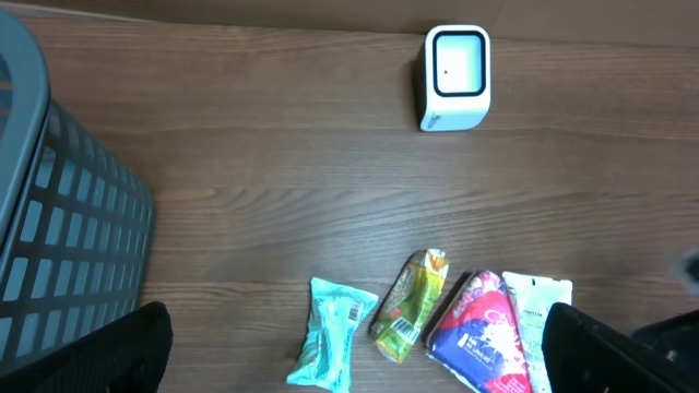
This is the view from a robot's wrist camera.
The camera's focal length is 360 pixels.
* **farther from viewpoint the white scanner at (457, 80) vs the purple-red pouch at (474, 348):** white scanner
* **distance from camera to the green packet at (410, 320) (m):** 0.407
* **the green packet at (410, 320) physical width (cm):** 6.0
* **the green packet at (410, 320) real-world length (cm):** 13.8
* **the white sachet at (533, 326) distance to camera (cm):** 44.4
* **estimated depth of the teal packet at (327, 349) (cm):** 41.3
